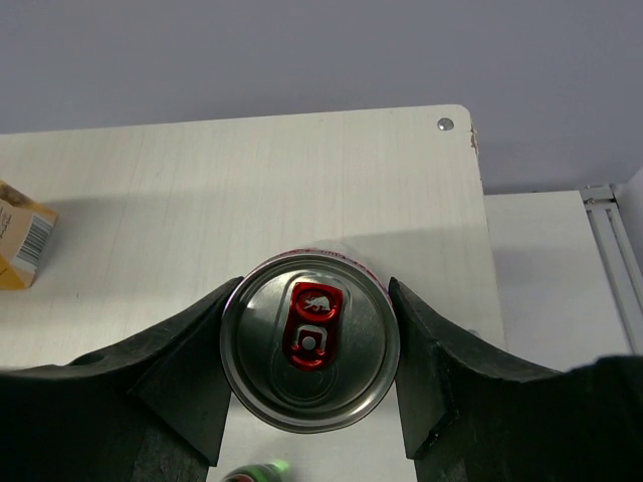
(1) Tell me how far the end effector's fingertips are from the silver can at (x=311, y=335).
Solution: It measures 3.4 cm.
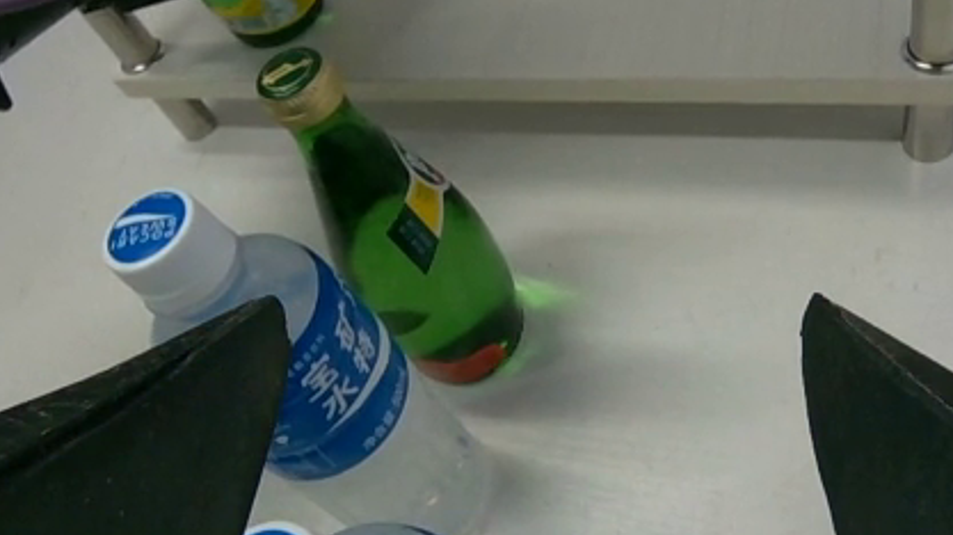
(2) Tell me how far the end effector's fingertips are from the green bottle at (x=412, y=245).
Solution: It measures 21.6 cm.
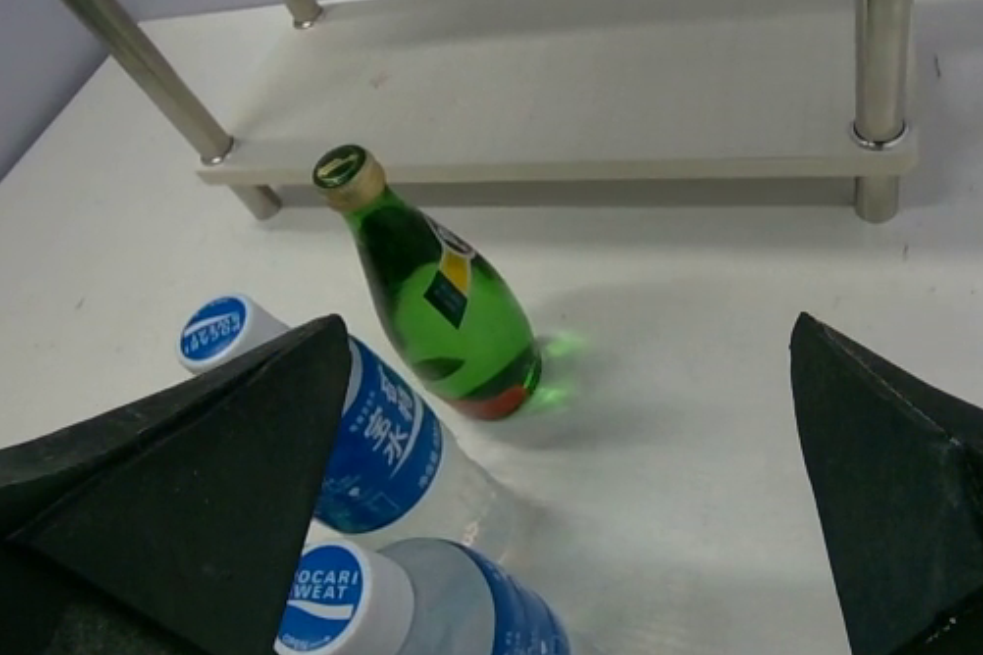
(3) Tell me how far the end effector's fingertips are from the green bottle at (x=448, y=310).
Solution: It measures 22.9 cm.
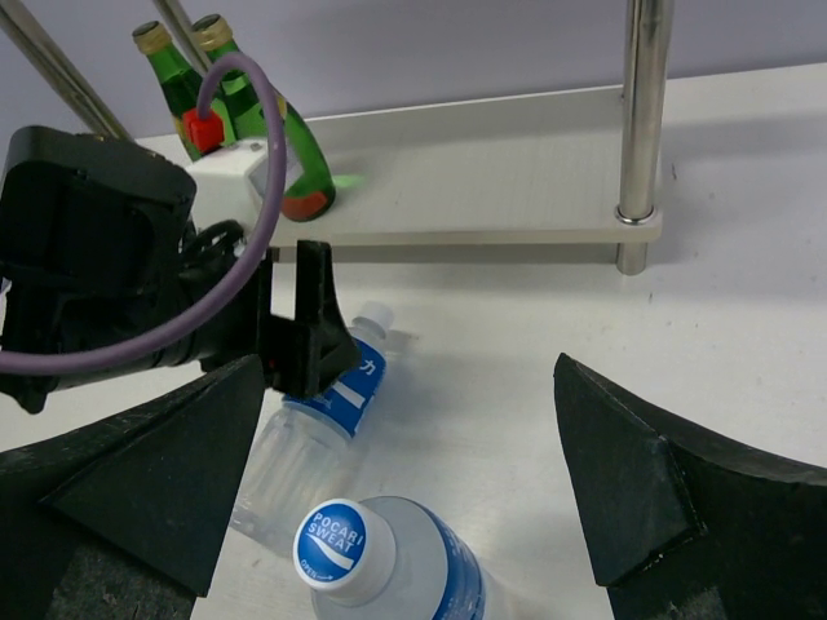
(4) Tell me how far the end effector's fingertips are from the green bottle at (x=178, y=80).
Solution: It measures 41.9 cm.
